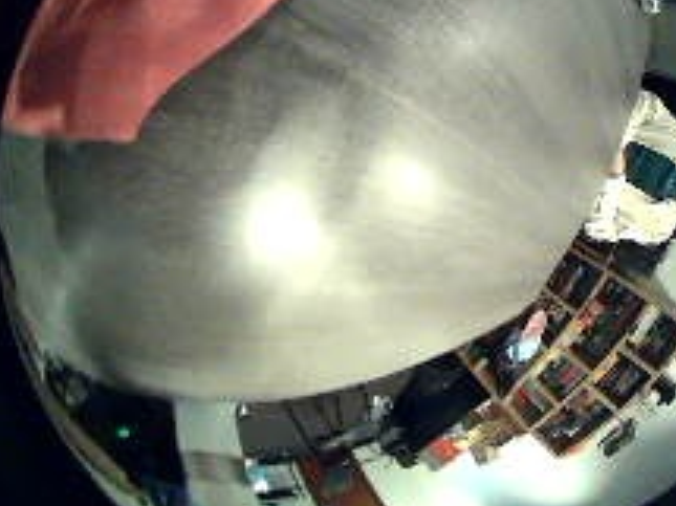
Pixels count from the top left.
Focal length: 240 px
**Question:** Depth check: which is nearer the camera, pixel column 303, row 319 or pixel column 561, row 388?
**Answer:** pixel column 303, row 319

**Question:** I want to know how far pixel column 429, row 381 is from the camera. Report lengths in inches.
**Answer:** 72.4

**Question:** Using depth, how far is pixel column 410, row 183 from pixel column 284, row 287 (inches)?
**Answer:** 4.2

**Question:** If I'm looking through this camera, how far away is pixel column 444, row 183 (inches)?
**Answer:** 5.8

**Question:** What distance separates pixel column 554, row 322 from the camera (inches)?
**Answer:** 56.5

